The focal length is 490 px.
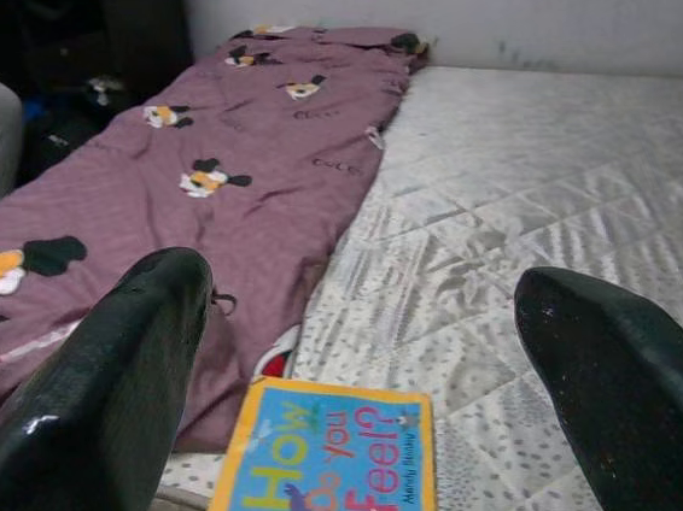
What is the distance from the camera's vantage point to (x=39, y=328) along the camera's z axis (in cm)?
50.7

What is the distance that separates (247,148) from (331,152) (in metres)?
0.173

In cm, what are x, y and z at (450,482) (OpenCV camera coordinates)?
(9.9, 20.6, 44.6)

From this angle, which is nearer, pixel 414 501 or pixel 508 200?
pixel 414 501

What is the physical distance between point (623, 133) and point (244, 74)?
935 millimetres

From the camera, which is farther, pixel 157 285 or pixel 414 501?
pixel 414 501

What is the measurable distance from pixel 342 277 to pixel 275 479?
0.300m

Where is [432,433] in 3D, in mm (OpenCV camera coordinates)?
(90, 176, 486)

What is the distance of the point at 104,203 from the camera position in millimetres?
829

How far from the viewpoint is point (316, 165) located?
2.929ft

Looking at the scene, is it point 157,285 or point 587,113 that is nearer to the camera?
point 157,285

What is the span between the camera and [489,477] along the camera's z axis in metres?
0.449

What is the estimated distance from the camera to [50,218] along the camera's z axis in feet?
2.613

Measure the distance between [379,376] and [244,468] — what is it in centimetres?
17.3

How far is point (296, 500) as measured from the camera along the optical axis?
425mm

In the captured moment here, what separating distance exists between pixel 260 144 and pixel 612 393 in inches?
38.05

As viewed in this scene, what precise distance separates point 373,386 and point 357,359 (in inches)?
1.63

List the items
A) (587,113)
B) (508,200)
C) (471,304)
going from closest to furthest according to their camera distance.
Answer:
(471,304), (508,200), (587,113)

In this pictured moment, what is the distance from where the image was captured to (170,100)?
118.6cm

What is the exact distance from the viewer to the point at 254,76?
1291mm

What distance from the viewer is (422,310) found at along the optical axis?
0.623m

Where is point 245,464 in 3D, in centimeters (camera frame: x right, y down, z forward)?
(-8.9, 19.3, 45.1)

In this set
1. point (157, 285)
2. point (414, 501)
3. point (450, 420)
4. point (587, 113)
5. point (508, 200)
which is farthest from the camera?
point (587, 113)
